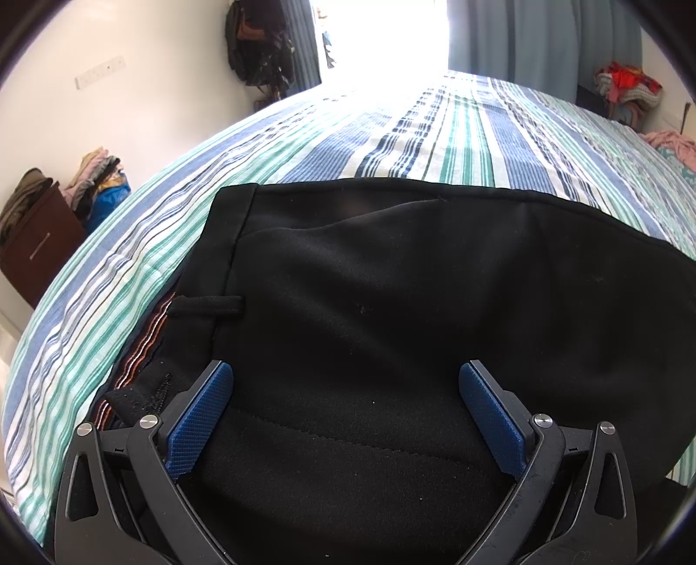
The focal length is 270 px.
> I need to know if the spot at pixel <158, 143> is closer than 240 cm to the camera. Answer yes or no.
Yes
> Estimate depth: the spot at pixel <271, 126>.
I'd estimate 36.9 cm.
> What's the distance from my viewpoint to the spot at pixel <399, 91>?
49.1 cm from the camera.
> Is the spot at pixel <378, 367> less than 14 cm from the camera? Answer yes or no.
Yes
> How far does the camera sit from the spot at pixel <219, 383>?
9.4 cm.
> Tell me the distance from the camera to the spot at pixel <260, 298>.
Depth: 12.4 cm.
> From where this photo was taken, how far away is the spot at pixel <211, 106>?
The depth is 148.2 cm.
